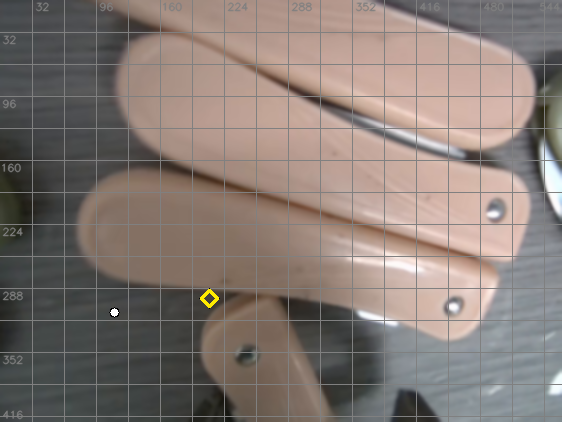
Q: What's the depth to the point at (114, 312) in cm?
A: about 8.5 centimetres
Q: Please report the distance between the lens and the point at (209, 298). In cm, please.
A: about 8.8 centimetres
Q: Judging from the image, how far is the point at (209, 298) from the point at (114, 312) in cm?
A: about 2.1 centimetres
